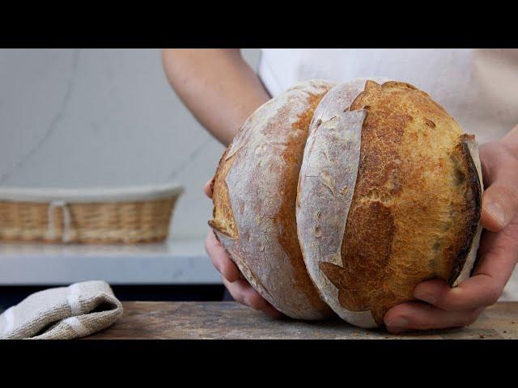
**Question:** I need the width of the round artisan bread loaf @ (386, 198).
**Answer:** 23.5cm

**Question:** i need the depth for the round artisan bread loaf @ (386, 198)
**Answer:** 98.9cm

